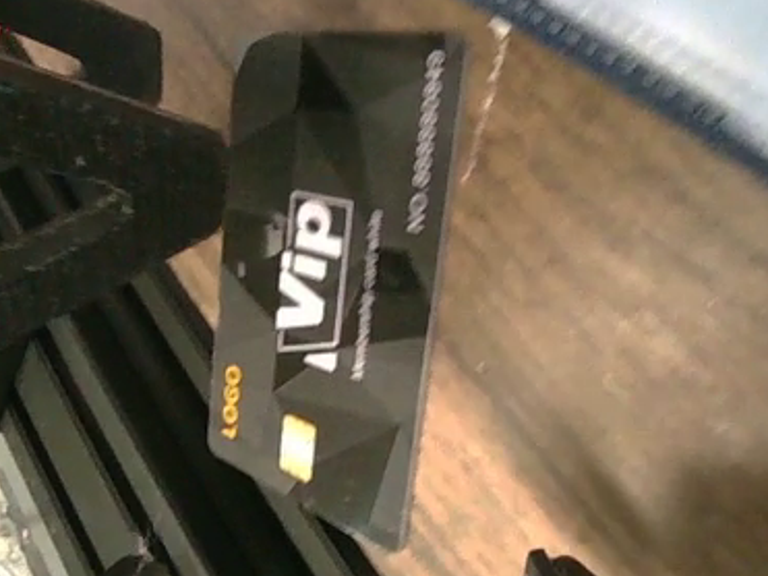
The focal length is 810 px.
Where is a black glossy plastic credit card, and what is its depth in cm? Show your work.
Pixel: (344, 117)
Edges: (308, 507), (353, 34)
Span in pixels = sqrt((353 - 308)**2 + (507 - 34)**2) = 475 px
True span ~ 8.5 cm
Distance from the camera = focal length * true span / span in pixels = 810 * 8.5 / 475 = 14.5 cm
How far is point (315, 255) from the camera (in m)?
0.145
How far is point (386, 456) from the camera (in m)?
0.137
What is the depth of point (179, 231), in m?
0.115
